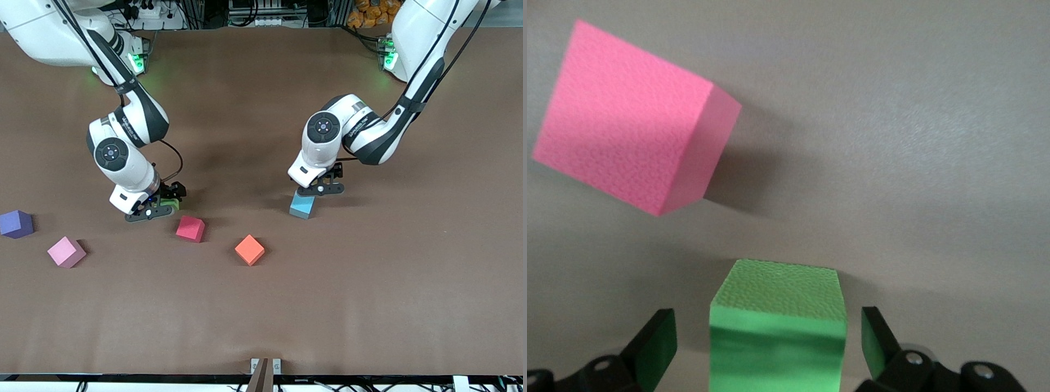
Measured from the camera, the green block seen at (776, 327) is 13.0 cm away.
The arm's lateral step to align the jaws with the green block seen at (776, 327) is 0.5 cm right.
